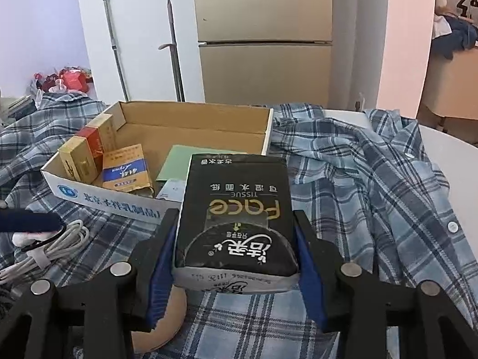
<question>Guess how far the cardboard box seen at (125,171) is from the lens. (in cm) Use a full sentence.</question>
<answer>Looking through the camera, the cardboard box seen at (125,171) is about 30 cm away.</answer>
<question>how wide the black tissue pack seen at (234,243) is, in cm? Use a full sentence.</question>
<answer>Edge to edge, the black tissue pack seen at (234,243) spans 5 cm.</answer>
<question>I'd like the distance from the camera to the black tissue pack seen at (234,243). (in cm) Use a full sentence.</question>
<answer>The range from the camera to the black tissue pack seen at (234,243) is 10 cm.</answer>
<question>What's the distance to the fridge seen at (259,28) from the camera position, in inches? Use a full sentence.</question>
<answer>Measured from the camera, the fridge seen at (259,28) is 39 in away.</answer>
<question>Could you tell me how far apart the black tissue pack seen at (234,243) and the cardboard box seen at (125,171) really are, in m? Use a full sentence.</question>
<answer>The distance separating the black tissue pack seen at (234,243) and the cardboard box seen at (125,171) is roughly 0.23 m.</answer>
